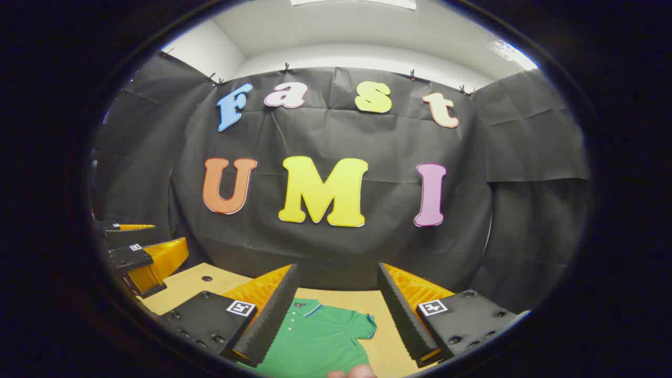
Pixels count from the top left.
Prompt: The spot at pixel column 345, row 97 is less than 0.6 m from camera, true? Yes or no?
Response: no

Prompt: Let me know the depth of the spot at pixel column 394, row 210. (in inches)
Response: approximately 26.0 in

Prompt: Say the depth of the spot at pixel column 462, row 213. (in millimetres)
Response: approximately 658 mm

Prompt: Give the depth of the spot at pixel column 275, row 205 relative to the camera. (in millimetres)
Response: approximately 667 mm

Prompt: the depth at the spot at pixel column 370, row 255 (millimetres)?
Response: approximately 646 mm

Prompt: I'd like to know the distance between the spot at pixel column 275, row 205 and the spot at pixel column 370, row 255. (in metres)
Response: approximately 0.465 m

